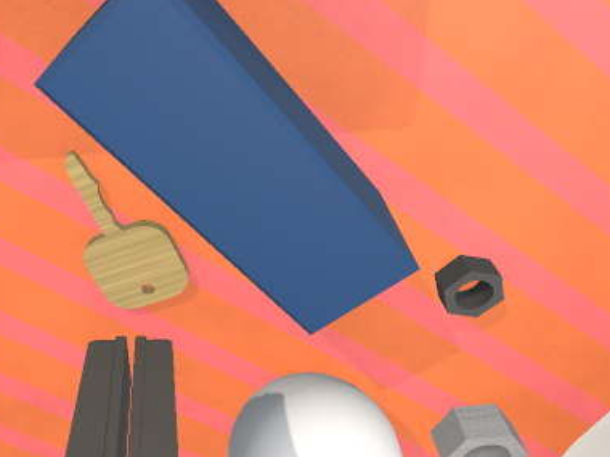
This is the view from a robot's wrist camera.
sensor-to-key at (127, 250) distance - 0.153 m
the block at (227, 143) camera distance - 0.103 m
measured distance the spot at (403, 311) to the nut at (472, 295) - 0.021 m
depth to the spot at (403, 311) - 0.184 m
